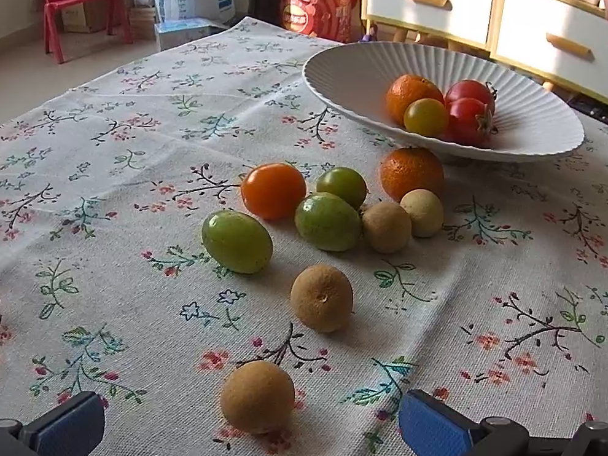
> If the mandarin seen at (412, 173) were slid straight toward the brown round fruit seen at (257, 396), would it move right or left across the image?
Left.
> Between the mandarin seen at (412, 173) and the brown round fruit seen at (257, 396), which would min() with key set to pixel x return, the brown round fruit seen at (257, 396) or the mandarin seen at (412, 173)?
The brown round fruit.
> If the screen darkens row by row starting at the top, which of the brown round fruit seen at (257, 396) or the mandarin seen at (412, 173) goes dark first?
The mandarin.
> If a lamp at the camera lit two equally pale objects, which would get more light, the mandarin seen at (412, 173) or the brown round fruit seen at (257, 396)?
The brown round fruit.
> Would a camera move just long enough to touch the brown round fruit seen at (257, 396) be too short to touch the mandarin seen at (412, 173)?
Yes.
